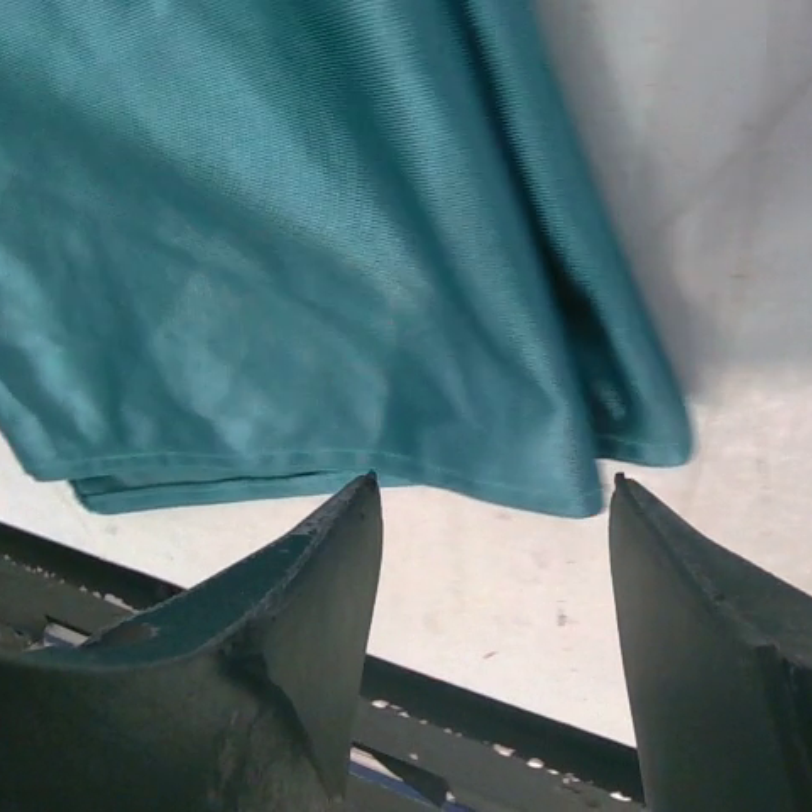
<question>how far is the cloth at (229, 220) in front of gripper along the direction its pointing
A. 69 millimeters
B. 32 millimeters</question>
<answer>A</answer>
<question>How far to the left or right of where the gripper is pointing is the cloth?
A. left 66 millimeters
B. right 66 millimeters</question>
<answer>A</answer>
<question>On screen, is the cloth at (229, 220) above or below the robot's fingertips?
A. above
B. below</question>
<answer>A</answer>
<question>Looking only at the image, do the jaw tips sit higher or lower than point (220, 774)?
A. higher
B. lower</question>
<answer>A</answer>
